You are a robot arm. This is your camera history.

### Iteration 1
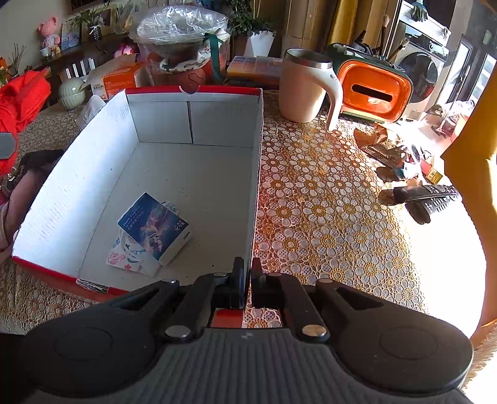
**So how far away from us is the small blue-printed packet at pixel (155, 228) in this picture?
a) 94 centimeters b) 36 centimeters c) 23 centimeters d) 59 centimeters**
c

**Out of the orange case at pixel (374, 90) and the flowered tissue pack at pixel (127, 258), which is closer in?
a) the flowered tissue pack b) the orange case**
a


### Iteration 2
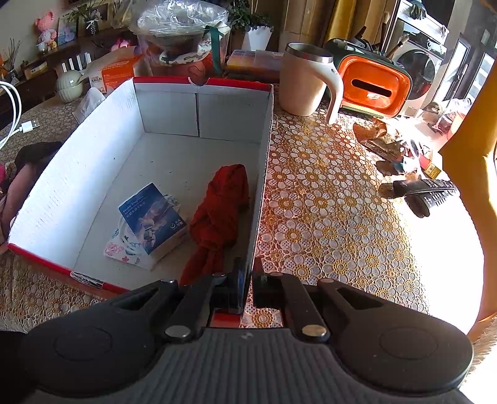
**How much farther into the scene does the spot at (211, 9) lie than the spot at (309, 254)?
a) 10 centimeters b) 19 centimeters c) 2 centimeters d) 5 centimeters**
a

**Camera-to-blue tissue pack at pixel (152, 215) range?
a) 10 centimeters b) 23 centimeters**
b

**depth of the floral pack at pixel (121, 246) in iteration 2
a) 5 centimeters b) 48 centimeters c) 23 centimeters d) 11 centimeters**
c

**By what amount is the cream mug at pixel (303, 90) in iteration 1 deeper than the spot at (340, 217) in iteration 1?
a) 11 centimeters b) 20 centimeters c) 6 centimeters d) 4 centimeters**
c

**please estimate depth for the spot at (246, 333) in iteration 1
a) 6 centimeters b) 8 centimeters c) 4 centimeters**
a

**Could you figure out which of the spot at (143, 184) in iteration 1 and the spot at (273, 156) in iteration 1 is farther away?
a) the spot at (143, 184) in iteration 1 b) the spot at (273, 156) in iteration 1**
b

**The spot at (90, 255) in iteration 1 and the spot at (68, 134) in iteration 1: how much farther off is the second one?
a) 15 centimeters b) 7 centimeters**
a

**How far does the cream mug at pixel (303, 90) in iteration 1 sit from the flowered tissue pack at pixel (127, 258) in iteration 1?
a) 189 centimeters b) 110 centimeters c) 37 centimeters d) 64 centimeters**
c

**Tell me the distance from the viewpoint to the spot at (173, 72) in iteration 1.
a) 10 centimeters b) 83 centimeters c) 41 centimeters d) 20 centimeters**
c

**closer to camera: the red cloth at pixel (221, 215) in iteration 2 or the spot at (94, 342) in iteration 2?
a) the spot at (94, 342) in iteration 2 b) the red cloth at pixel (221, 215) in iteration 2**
a

